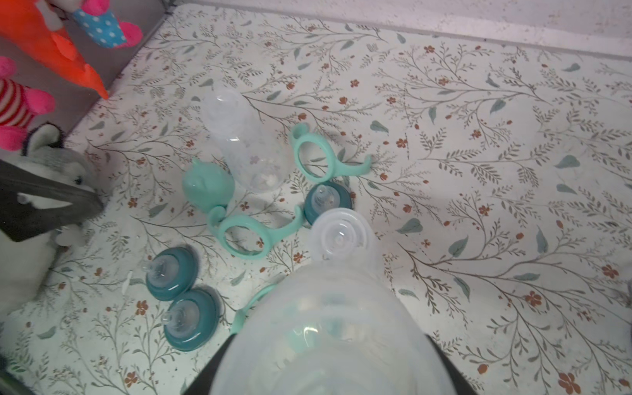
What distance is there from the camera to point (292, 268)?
0.350 meters

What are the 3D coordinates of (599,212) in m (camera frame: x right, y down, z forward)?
(0.353, 0.017, 0.303)

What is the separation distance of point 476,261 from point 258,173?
30.0cm

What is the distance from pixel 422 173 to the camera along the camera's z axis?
37.0 centimetres

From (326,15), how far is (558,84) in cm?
45.1

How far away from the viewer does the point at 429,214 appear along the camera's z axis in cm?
34.3

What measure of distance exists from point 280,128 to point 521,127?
0.373m

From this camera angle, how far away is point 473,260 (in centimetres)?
30.8

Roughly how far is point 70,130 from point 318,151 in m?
0.514

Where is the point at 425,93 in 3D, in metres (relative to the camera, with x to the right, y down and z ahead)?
(0.183, -0.160, 0.426)

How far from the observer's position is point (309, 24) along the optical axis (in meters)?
0.552

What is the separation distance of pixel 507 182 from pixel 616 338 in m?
0.187

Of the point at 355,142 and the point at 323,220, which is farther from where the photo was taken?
the point at 355,142

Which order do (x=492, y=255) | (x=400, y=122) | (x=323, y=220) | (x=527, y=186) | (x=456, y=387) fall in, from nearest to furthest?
(x=456, y=387), (x=323, y=220), (x=492, y=255), (x=527, y=186), (x=400, y=122)

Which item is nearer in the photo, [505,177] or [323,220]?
[323,220]

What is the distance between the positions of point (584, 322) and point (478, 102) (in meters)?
0.301

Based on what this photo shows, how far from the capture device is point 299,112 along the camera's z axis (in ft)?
1.503

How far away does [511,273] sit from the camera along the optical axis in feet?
0.967

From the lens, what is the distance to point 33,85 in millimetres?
507

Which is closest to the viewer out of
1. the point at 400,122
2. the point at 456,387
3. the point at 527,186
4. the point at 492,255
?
the point at 456,387

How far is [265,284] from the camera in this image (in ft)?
1.144

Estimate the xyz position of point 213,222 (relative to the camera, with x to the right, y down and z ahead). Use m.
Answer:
(-0.146, 0.034, 0.383)

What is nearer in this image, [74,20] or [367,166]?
[367,166]
